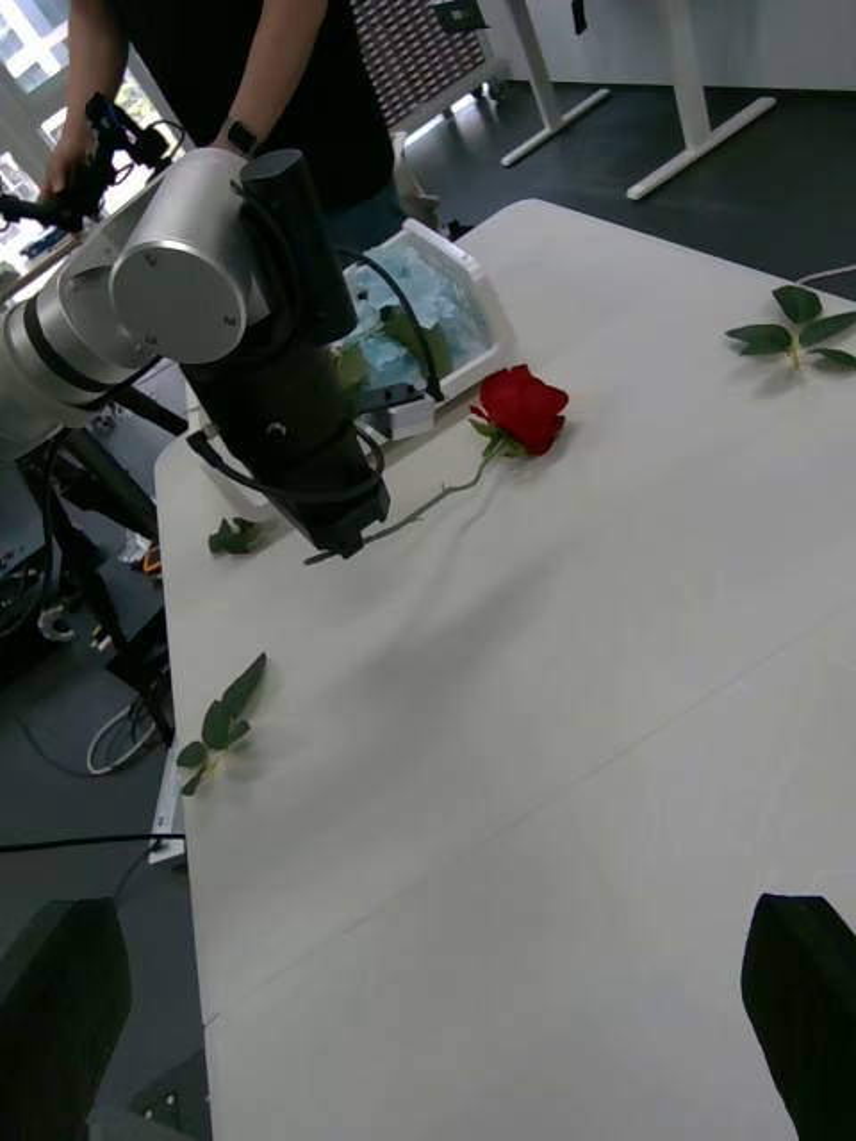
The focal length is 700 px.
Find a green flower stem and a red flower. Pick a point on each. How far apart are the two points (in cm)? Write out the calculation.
Green flower stem: at (498, 446), depth ≈ 68.9 cm
Red flower: at (521, 405), depth ≈ 64.7 cm
Difference across the image ≈ 3.5 cm
Depth difference = 68.9 - 64.7 = 4.2 cm
Total distance = √(difference across the image² + depth difference²) = √(3.5² + 4.2²) = 5.5 cm
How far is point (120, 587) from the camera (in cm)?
221.9
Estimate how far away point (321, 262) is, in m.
0.38
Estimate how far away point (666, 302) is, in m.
0.74
